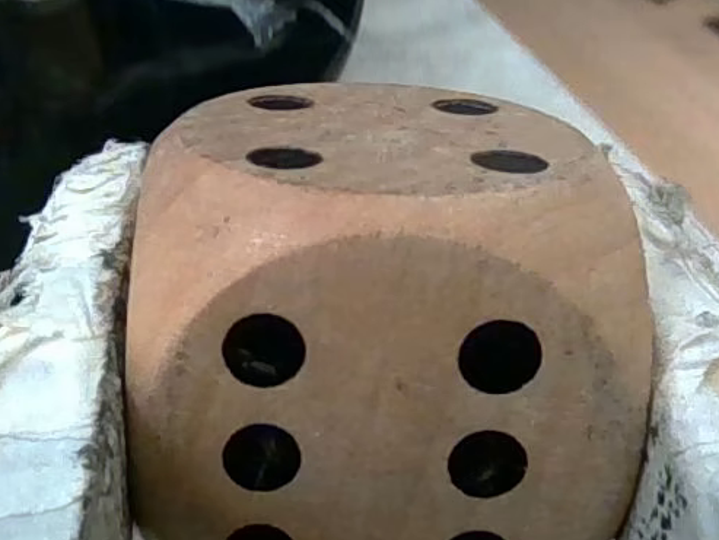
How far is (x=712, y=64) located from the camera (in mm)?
1442

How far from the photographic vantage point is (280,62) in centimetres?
60.9

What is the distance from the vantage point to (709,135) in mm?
1309

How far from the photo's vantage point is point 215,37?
0.63 metres

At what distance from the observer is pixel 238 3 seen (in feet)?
2.07

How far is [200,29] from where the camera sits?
0.64 metres

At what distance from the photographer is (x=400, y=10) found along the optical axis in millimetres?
1547

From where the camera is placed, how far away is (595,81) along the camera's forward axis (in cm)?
140.6
